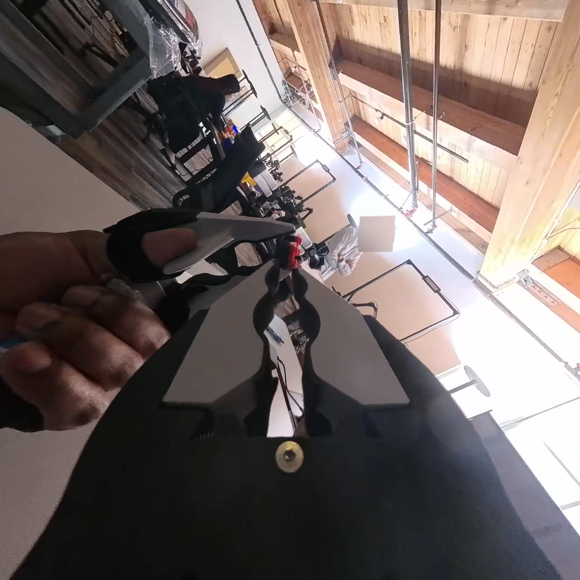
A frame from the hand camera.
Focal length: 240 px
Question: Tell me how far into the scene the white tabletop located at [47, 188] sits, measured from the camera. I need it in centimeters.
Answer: Looks like 29.7 cm.

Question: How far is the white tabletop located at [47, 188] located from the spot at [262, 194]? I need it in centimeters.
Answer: Close to 164.4 cm.

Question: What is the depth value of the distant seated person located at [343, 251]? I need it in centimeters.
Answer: Depth: 261.2 cm.

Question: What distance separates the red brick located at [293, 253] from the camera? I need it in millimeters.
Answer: I'd say 153 mm.

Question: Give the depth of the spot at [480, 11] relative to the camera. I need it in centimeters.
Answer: Approximately 197.7 cm.

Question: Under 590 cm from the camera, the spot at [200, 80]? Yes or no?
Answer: Yes

